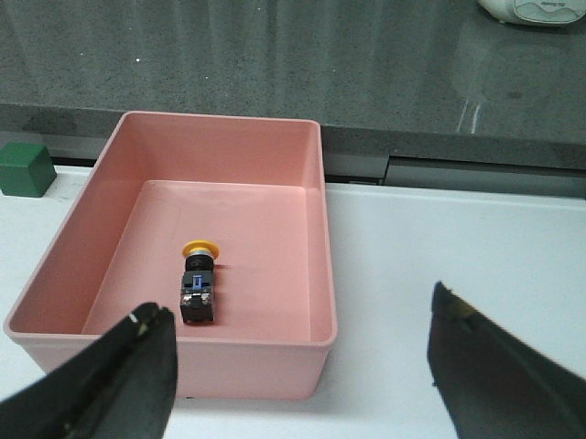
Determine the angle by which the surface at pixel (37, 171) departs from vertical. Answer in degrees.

4

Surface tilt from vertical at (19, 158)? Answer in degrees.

85

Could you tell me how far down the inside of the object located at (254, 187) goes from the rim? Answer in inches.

3.8

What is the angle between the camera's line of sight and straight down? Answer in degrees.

47

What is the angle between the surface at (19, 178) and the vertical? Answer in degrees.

4

